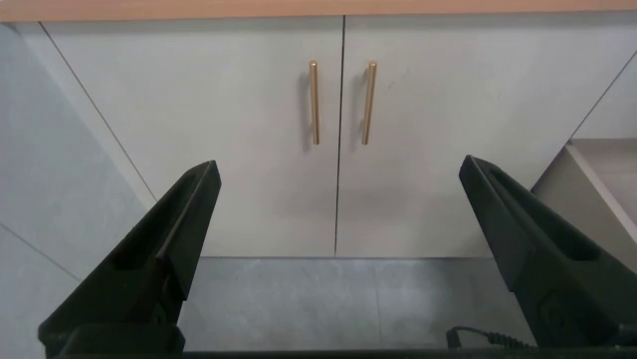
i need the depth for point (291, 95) 0.481 meters.
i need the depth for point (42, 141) 0.452 meters.
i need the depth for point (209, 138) 0.541 meters.
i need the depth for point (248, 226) 0.751 meters.
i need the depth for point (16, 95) 0.411 meters.
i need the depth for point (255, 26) 0.400 meters.
